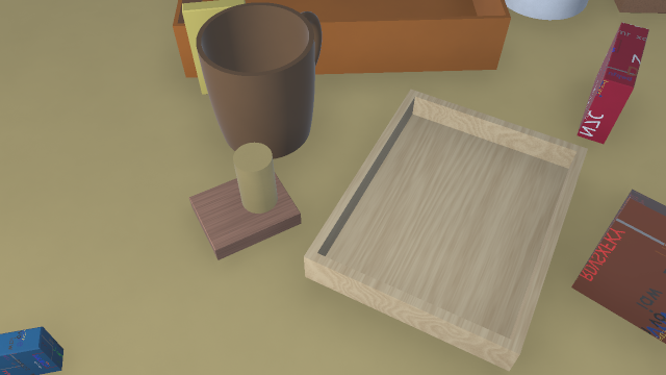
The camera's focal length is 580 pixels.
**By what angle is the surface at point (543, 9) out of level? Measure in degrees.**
90

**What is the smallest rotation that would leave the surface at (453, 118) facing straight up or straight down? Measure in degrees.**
90

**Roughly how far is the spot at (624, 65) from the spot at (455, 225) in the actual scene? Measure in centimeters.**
18.8

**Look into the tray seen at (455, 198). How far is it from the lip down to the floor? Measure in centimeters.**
2.1

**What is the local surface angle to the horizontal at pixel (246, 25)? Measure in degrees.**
89

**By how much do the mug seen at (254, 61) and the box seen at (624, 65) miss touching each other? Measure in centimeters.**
22.2

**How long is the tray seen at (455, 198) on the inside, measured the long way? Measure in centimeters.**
17.3

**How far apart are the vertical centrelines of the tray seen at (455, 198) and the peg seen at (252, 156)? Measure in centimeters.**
14.5

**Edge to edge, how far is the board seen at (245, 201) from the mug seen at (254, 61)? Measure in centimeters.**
1.5

